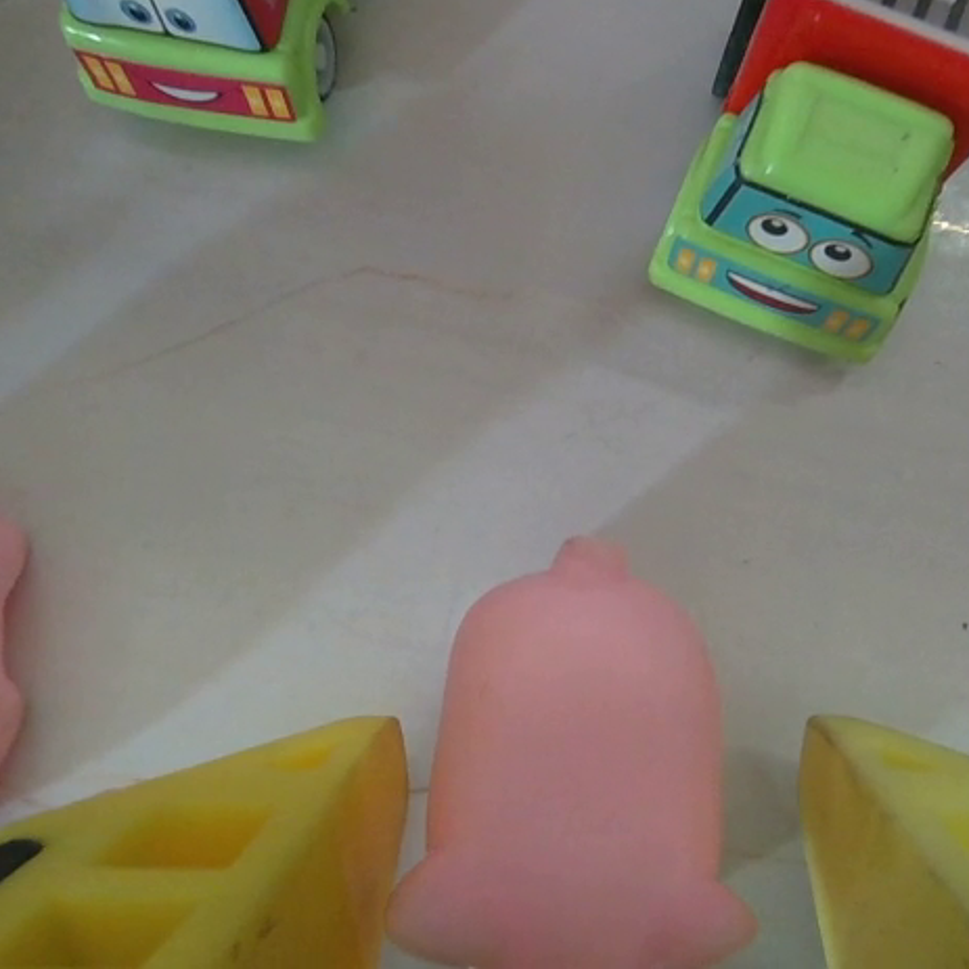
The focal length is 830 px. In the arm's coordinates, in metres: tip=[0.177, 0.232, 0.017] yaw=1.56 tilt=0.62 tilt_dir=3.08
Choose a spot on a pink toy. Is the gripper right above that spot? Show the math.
Pink toy: pixel (572, 817)
Spot straight below the gripper: (606, 760)
Error right in the image: about -0.004 m
Error up in the image: about -0.001 m
Image right, in the arm's axes = (cos(yaw), sin(yaw)) = (cos(1.56), sin(1.56)) = (0.011, 1.000)
Image up, in the arm's axes = (-sin(yaw), cos(yaw)) = (-1.000, 0.011)
Move = error right * image right + error up * image up = -0.004 * (0.011, 1.000) + (-0.001) * (-1.000, 0.011) = (0.001, -0.004) m
Target = tip + move = (0.177, 0.232) + (0.001, -0.004) = (0.178, 0.228) m
Distance to move = sqrt(0.001^2 + (-0.004)^2) = 0.004 m
Lined up (within 0.02 m)? 0.004 < 0.02, so yes
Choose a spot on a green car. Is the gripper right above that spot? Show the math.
Green car: pixel (796, 235)
Spot straight below the gripper: (606, 760)
Error right in the image: about 0.019 m
Error up in the image: about 0.056 m
Image right, in the arm's axes = (cos(yaw), sin(yaw)) = (cos(1.56), sin(1.56)) = (0.011, 1.000)
Image up, in the arm's axes = (-sin(yaw), cos(yaw)) = (-1.000, 0.011)
Move = error right * image right + error up * image up = 0.019 * (0.011, 1.000) + 0.056 * (-1.000, 0.011) = (-0.056, 0.020) m
Target = tip + move = (0.177, 0.232) + (-0.056, 0.020) = (0.121, 0.252) m
Distance to move = sqrt((-0.056)^2 + 0.020^2) = 0.059 m
Lined up (within 0.02 m)? 0.059 >= 0.02, so no
